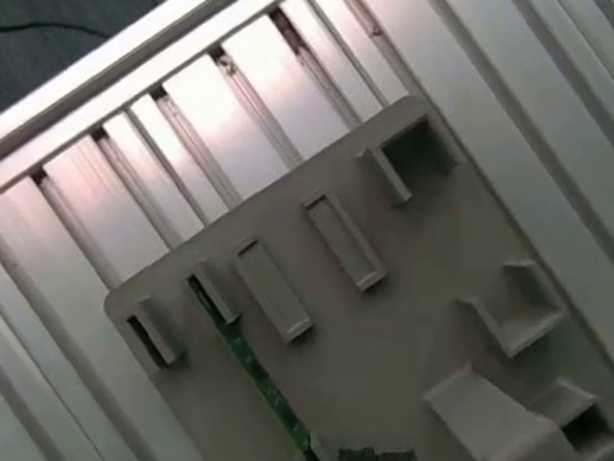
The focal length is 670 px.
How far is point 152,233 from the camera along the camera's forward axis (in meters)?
0.371

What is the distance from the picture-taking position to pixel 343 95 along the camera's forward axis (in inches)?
14.69

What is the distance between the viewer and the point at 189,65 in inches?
14.69

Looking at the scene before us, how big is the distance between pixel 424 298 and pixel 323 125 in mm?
110

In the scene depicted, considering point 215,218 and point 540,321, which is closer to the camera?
point 540,321

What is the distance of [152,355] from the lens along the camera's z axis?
0.342 metres

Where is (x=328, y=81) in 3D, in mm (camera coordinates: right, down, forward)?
(12, -83, 375)

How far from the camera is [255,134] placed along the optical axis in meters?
0.372

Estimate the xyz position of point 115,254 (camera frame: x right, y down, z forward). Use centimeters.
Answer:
(-10.5, 1.3, 37.1)

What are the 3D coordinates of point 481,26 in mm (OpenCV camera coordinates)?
(99, -116, 373)

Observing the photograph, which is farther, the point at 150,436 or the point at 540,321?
the point at 150,436

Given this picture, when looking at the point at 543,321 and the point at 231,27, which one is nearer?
the point at 543,321

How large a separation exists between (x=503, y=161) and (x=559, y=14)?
0.091 m

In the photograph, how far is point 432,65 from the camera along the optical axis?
372 millimetres

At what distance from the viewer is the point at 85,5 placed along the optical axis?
121.2cm

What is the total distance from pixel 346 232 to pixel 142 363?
0.420ft

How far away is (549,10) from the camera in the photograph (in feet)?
1.223

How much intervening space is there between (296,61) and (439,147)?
9.6 cm

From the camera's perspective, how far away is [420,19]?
37.3cm

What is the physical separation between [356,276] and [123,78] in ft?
0.552

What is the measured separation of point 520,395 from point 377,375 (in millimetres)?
80
